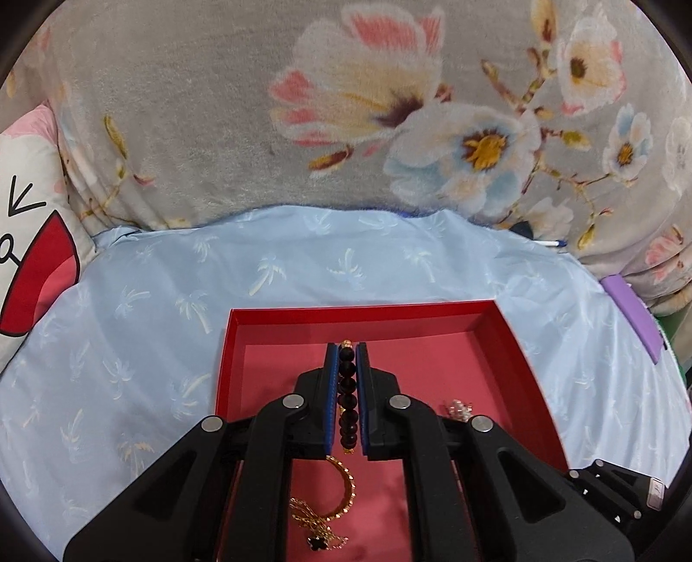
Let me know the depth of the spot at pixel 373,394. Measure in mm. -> Around 85 millimetres.
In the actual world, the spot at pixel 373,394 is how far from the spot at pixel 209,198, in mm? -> Roughly 336 millimetres.
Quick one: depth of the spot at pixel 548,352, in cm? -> The spot at pixel 548,352 sits about 24 centimetres away.
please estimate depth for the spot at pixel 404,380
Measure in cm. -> I'd say 22 centimetres.
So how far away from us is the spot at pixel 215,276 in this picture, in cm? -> 26 centimetres or so.
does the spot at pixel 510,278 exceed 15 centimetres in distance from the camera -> yes
